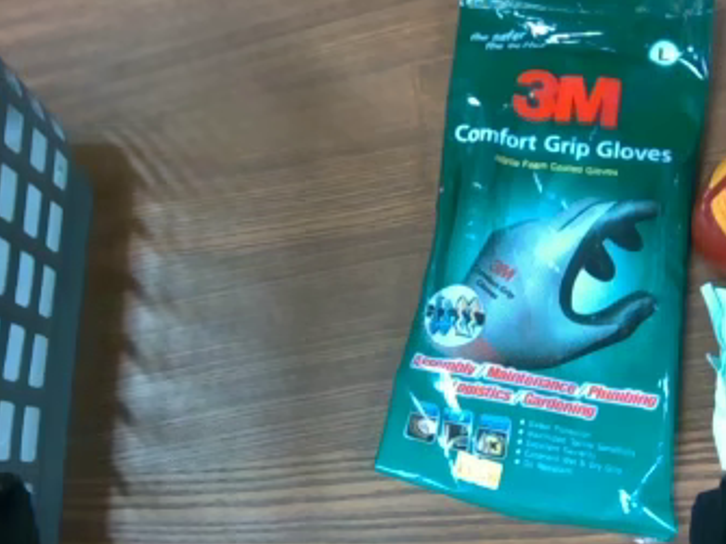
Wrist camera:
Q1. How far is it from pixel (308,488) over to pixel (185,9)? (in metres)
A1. 0.319 m.

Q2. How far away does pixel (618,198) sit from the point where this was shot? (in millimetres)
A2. 356 mm.

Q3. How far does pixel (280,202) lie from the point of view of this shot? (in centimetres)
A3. 41.3 cm.

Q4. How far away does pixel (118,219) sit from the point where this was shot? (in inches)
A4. 17.0 in.

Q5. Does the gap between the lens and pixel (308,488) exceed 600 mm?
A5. No.

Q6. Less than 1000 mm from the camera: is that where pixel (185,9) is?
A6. Yes.

